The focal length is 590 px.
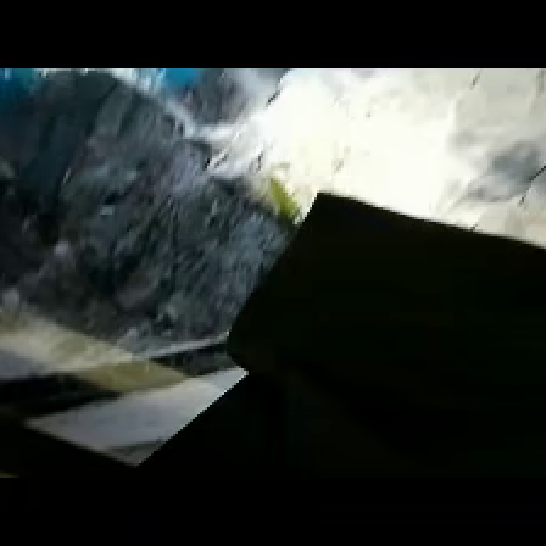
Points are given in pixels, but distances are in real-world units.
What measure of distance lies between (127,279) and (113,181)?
0.206ft

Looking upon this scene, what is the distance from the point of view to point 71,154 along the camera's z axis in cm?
36.9

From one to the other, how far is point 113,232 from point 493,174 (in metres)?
0.244

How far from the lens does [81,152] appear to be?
1.210ft

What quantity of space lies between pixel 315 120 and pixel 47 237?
18.6 cm

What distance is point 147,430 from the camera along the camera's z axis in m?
0.398

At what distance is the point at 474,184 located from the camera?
1.211 feet

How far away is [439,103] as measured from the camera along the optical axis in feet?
1.201

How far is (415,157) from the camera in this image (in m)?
0.369

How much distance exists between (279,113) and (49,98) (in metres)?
0.143

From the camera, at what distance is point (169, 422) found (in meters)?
0.396

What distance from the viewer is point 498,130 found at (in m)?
0.368

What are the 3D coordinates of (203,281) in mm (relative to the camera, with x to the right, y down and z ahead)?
(-33, -1, 379)

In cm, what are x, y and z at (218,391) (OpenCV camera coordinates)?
(-2.4, 7.2, 39.0)

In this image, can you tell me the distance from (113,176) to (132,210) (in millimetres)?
25

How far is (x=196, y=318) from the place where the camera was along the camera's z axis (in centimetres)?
38.3

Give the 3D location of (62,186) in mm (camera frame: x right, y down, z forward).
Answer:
(-122, -61, 371)

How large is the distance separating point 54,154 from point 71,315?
103 millimetres
